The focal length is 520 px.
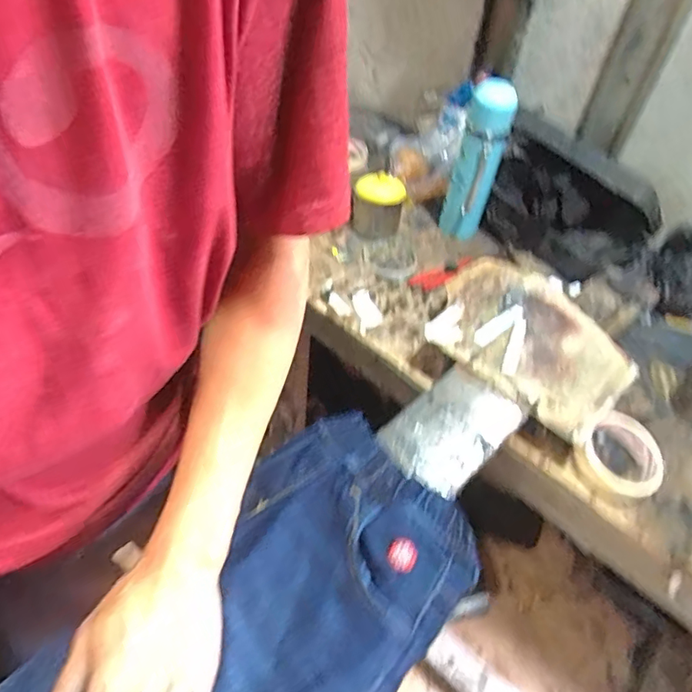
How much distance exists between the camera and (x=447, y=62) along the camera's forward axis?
3.406ft

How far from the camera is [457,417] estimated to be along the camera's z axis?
0.558 m

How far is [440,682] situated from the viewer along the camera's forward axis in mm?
1151

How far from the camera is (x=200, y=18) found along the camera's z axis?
0.726 ft

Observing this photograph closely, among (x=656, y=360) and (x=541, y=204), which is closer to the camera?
(x=656, y=360)

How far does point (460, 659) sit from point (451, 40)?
1.299 metres

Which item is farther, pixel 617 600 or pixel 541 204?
pixel 617 600

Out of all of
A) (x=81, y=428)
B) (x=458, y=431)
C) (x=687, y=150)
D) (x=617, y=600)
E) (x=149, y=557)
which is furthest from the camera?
(x=617, y=600)

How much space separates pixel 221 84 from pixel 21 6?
0.084 meters

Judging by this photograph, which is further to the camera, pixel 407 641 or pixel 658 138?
pixel 658 138

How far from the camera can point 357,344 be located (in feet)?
2.362

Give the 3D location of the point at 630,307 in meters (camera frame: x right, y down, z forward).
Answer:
(0.389, -0.053, 0.716)

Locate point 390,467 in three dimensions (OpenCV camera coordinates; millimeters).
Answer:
(43, 117, 504)

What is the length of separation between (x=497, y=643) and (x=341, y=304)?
3.111 ft

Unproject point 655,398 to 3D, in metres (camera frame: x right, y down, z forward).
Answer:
(0.391, 0.067, 0.662)

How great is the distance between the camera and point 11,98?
197 mm

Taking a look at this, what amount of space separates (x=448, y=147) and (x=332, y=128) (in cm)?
66.9

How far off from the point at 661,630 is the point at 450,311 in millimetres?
1083

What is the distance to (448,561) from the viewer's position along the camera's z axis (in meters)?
0.443

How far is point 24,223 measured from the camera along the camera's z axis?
232 mm

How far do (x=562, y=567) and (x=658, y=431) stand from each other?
87.4 cm

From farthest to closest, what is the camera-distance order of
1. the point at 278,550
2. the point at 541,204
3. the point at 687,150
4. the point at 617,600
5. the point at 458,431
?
the point at 617,600
the point at 687,150
the point at 541,204
the point at 458,431
the point at 278,550

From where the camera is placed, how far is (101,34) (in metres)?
0.199
